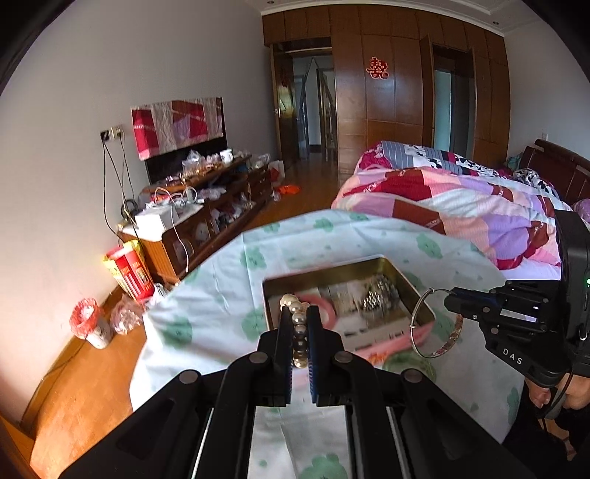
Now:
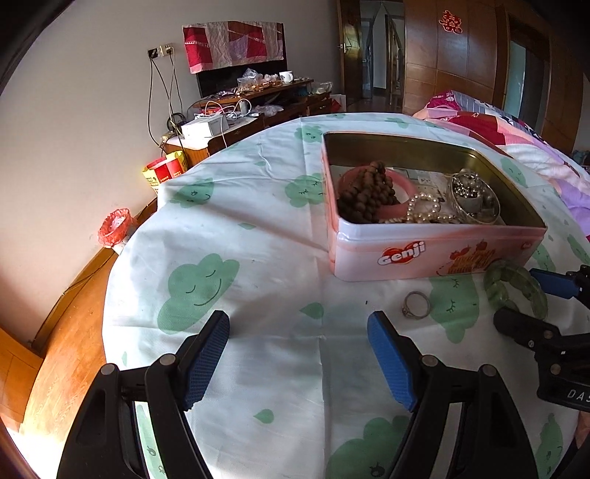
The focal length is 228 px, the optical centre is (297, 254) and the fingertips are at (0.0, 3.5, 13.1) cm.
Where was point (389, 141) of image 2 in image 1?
[312, 274]
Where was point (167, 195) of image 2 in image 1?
[159, 335]
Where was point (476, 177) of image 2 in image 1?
[384, 281]
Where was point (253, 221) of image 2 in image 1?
[226, 356]
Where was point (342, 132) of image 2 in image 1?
[275, 278]
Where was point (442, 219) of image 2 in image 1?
[355, 332]
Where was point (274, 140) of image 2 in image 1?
[225, 269]
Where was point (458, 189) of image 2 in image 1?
[369, 298]
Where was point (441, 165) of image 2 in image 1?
[357, 273]
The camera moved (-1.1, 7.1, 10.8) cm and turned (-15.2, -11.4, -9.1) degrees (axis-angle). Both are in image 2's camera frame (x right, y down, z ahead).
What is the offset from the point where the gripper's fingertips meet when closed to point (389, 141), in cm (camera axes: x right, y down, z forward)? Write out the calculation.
Match in image 1: (312, 274)
Lens distortion: too large to triangulate
Depth ≈ 20.8 cm
Right of the camera ≈ 9.9 cm
Down from the camera ≈ -12.1 cm
Offset = (right, down, depth) − fingertips = (9.9, -12.1, 20.8) − (0.0, 3.5, 13.1) = (9.9, -15.6, 7.7) cm
Is that point where the fingertips would close? no
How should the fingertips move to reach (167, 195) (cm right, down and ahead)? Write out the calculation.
Match in image 1: (159, 335)
Lens distortion: too large to triangulate
Depth ≈ 20.4 cm
Right of the camera ≈ -13.6 cm
Down from the camera ≈ -6.2 cm
Offset = (right, down, depth) − fingertips = (-13.6, -6.2, 20.4) − (0.0, 3.5, 13.1) = (-13.6, -9.7, 7.3) cm
Is that point where the fingertips would close? no
